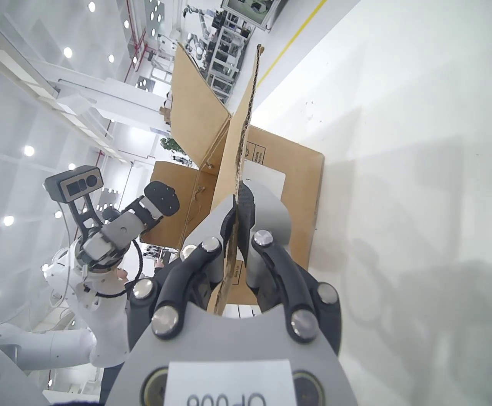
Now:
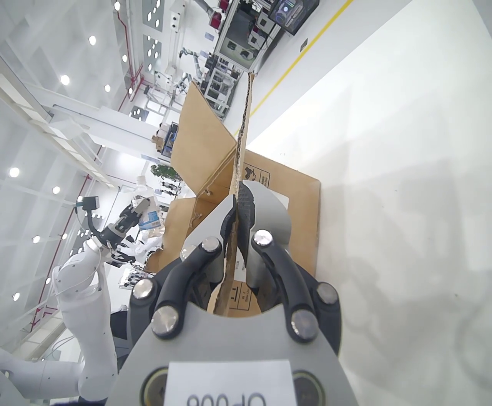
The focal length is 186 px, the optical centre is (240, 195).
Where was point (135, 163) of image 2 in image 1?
[146, 137]
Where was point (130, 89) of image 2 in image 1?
[135, 58]
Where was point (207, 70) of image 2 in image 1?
[215, 30]
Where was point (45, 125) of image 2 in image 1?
[53, 102]
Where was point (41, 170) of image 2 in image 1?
[55, 147]
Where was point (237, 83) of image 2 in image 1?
[248, 42]
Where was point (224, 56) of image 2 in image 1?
[233, 11]
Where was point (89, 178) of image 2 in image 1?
[102, 154]
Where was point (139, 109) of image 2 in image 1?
[145, 79]
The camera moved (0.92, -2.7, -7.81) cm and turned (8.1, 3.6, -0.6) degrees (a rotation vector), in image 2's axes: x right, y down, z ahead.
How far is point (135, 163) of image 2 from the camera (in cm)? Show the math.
Match in image 1: (146, 137)
Lens distortion: small
Corrected for the turn = (146, 137) rotated by (-8.1, -3.6, 0.6) degrees = (135, 162)
Disparity in y = 162 - 163 = -1 px, too small to triangulate
Depth: about 756.5 cm
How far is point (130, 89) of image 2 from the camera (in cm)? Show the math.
Match in image 1: (135, 58)
Lens distortion: too large to triangulate
Depth: about 721.5 cm
